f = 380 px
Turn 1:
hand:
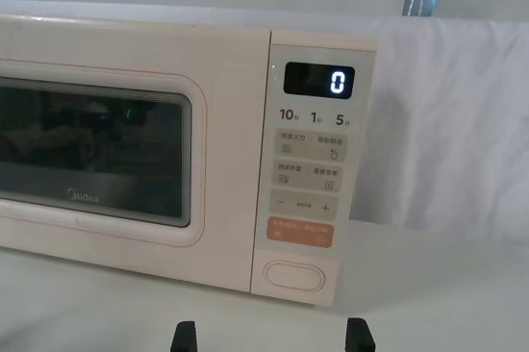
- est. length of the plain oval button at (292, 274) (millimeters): 57
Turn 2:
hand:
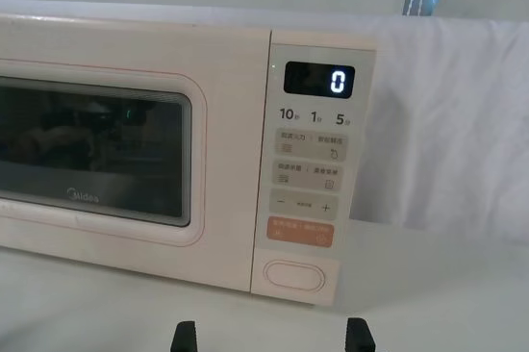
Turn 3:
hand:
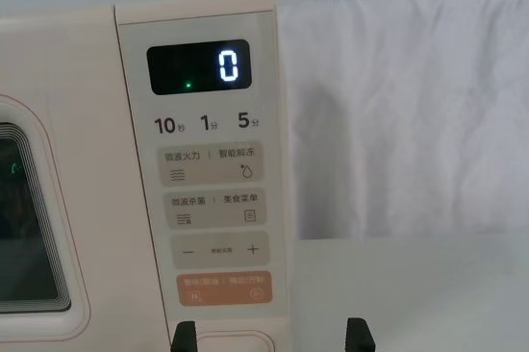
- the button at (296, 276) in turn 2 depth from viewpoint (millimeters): 356
